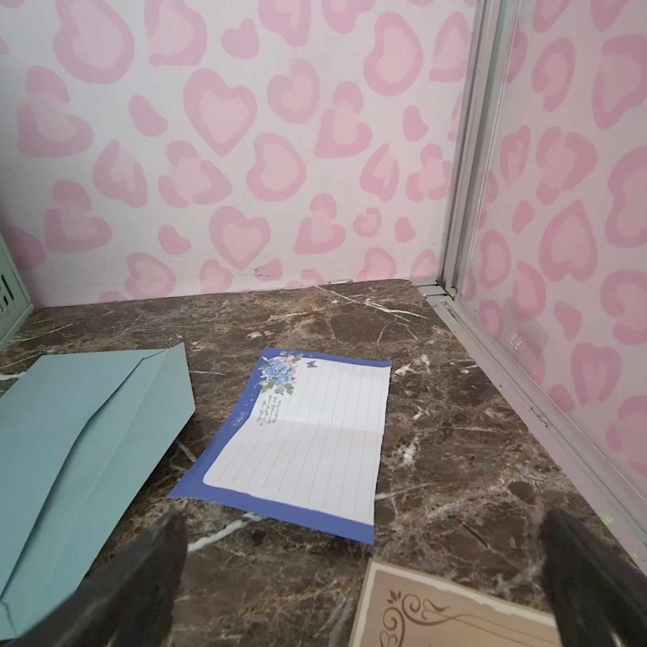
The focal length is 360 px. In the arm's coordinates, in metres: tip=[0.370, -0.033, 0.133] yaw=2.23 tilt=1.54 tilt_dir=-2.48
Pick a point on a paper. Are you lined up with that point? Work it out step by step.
Paper: pixel (289, 461)
Where the gripper would land if lowered straight down: below the image
Gap right in the image ≈ -0.049 m
Gap up in the image ≈ 0.114 m
Image right, in the arm's axes = (cos(yaw), sin(yaw)) = (cos(2.23), sin(2.23)) = (-0.612, 0.790)
Image up, in the arm's axes = (-sin(yaw), cos(yaw)) = (-0.790, -0.612)
Move = gap right · image right + gap up · image up = -0.049 · (-0.612, 0.790) + 0.114 · (-0.790, -0.612) = (-0.060, -0.108) m
Target = tip + move = (0.370, -0.033) + (-0.060, -0.108) = (0.310, -0.141) m
Length of the move = √((-0.060)² + (-0.108)²) = 0.124 m
Lined up (within 0.02 m)? 0.124 ≥ 0.02, so no
